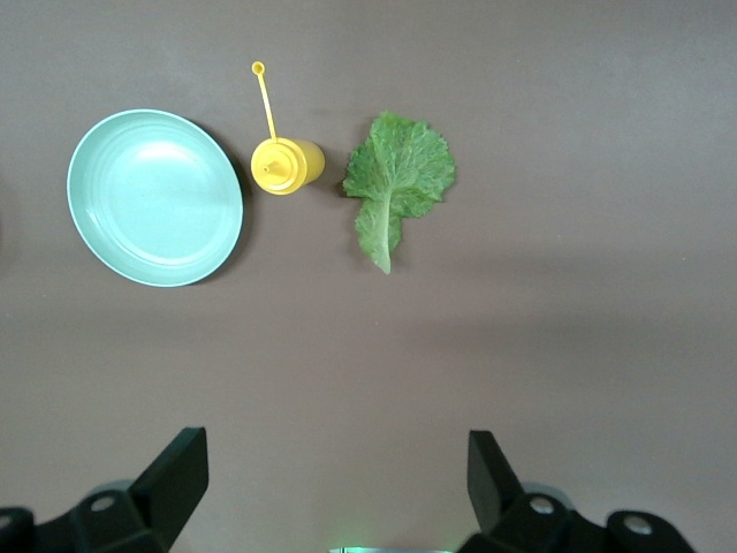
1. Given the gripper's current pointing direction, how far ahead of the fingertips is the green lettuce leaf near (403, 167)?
34.9 cm
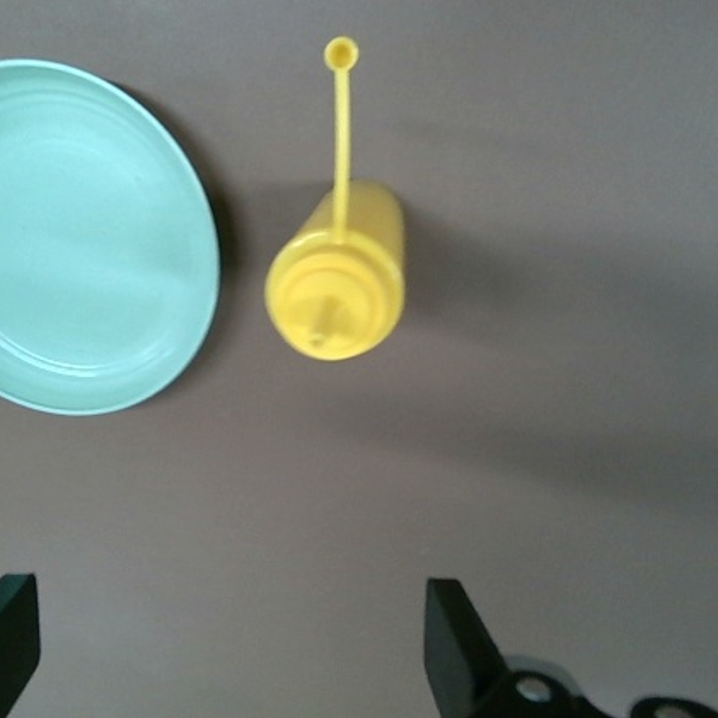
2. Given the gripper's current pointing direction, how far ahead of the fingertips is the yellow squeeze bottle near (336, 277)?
6.0 cm
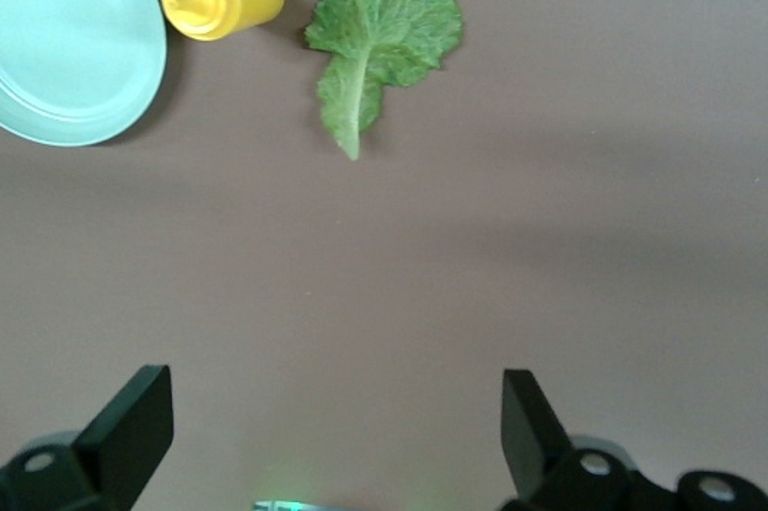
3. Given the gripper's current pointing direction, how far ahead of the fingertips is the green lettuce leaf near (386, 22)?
30.8 cm
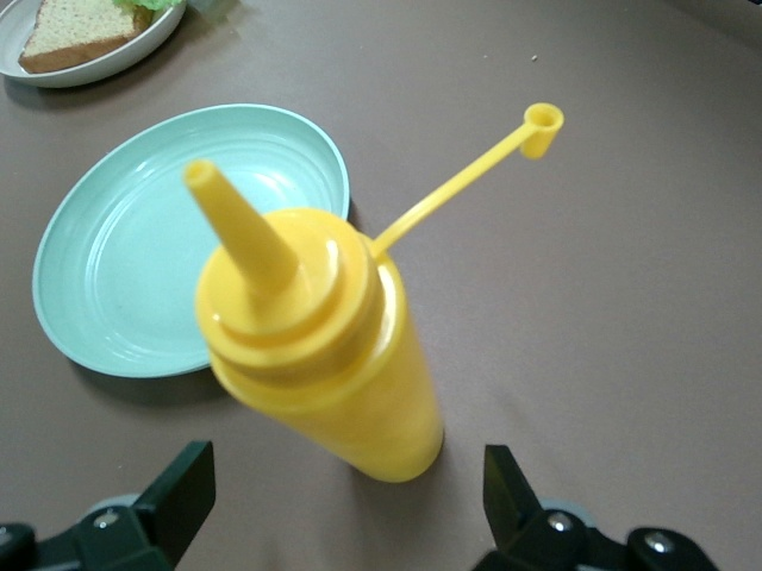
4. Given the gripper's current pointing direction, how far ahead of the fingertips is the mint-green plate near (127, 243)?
15.0 cm
